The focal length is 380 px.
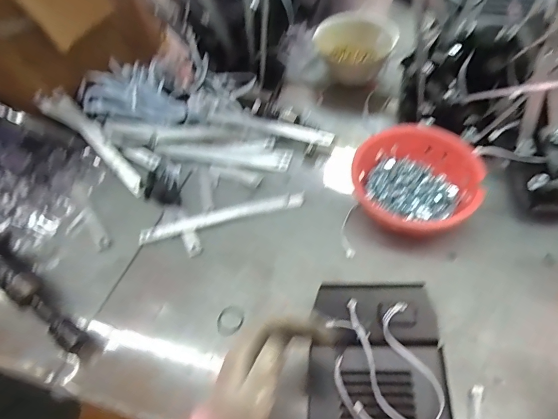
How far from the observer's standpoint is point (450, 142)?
541mm

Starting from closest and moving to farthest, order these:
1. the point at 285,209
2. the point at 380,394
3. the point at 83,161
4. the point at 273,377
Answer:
1. the point at 273,377
2. the point at 380,394
3. the point at 285,209
4. the point at 83,161

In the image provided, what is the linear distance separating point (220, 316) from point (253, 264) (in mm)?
80

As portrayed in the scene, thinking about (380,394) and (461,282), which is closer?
(380,394)

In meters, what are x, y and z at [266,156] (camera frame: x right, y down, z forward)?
(-0.019, -0.090, 0.648)

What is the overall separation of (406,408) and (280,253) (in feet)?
0.807

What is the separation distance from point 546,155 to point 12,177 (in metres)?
0.841

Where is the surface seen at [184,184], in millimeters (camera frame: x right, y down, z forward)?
(-148, -40, 625)

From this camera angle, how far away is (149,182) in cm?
63.8

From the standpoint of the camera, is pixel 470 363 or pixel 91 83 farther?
pixel 91 83

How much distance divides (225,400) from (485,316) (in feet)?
1.087

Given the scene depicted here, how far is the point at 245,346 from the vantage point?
0.316 m

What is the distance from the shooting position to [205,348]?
0.479m

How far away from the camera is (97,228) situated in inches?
24.51

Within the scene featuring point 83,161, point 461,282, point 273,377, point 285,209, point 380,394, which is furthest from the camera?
point 83,161

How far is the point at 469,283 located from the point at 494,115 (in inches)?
11.02

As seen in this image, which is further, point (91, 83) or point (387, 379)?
point (91, 83)

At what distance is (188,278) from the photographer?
540 mm

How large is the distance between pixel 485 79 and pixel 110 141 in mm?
620

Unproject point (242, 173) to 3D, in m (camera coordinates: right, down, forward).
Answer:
(-0.058, -0.059, 0.630)

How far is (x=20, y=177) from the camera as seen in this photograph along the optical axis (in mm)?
667

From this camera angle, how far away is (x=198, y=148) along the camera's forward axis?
0.658 meters

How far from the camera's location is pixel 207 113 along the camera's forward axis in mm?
687
